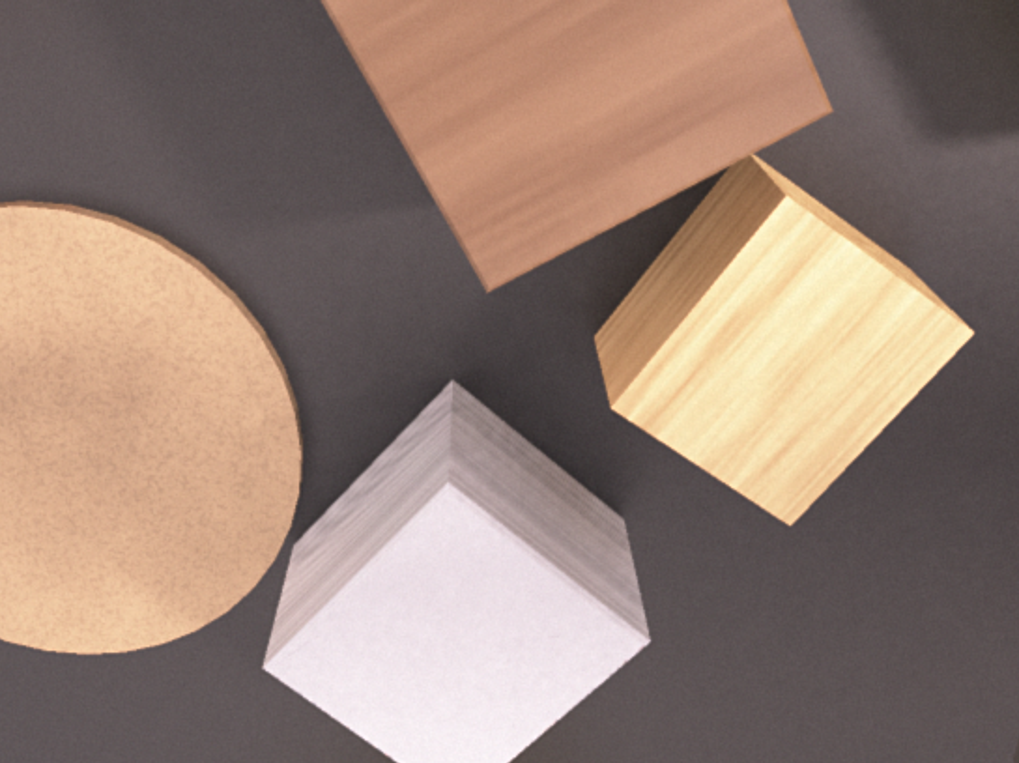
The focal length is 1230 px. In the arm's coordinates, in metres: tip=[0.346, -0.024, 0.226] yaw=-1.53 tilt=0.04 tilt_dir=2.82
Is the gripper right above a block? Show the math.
Block: at (574, 107)
Spot straight below the gripper: (468, 256)
Offset right in the picture ≈ 0.015 m
Offset up in the picture ≈ 0.039 m
Picture right, in the arm's axes = (cos(yaw), sin(yaw)) = (cos(-1.53), sin(-1.53)) = (0.041, -0.999)
Picture up, in the arm's axes = (-sin(yaw), cos(yaw)) = (0.999, 0.041)
Move = offset right · picture right + offset up · picture up = 0.015 · (0.041, -0.999) + 0.039 · (0.999, 0.041) = (0.040, -0.013) m
New position = tip + move = (0.346, -0.024) + (0.040, -0.013) = (0.386, -0.037) m
Distance to move = √(0.040² + (-0.013)²) = 0.042 m
Lined up (within 0.02 m)? 0.042 ≥ 0.02, so no
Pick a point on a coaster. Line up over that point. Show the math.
Coaster: at (55, 427)
Spot straight below the gripper: (468, 256)
Offset right in the picture ≈ -0.084 m
Offset up in the picture ≈ -0.037 m
Picture right, in the arm's axes = (cos(yaw), sin(yaw)) = (cos(-1.53), sin(-1.53)) = (0.041, -0.999)
Picture up, in the arm's axes = (-sin(yaw), cos(yaw)) = (0.999, 0.041)
Move = offset right · picture right + offset up · picture up = -0.084 · (0.041, -0.999) + (-0.037) · (0.999, 0.041) = (-0.040, 0.082) m
New position = tip + move = (0.346, -0.024) + (-0.040, 0.082) = (0.306, 0.058) m
Distance to move = √((-0.040)² + 0.082²) = 0.091 m
Already lined up (within 0.02 m)? 0.091 ≥ 0.02, so no
